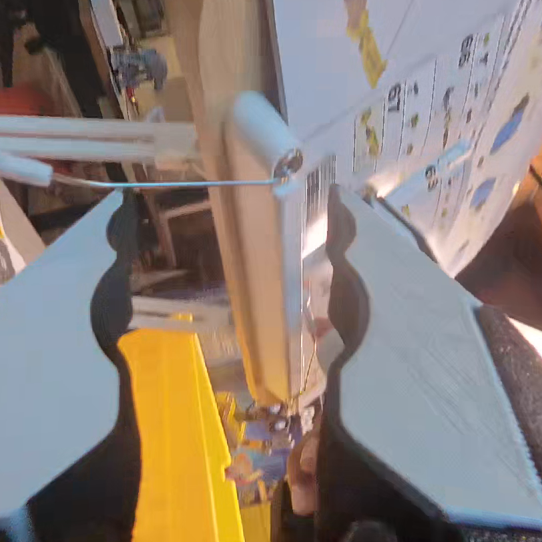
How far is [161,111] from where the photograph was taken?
1.936 metres

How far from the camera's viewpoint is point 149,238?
7.464ft

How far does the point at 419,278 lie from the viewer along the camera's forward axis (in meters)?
0.102

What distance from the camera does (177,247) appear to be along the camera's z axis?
263.0 cm

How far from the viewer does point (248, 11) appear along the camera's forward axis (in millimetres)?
142

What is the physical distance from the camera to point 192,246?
2.735m

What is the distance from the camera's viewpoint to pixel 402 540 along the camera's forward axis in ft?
0.227

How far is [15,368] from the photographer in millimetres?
80

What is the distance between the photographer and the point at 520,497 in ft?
0.221
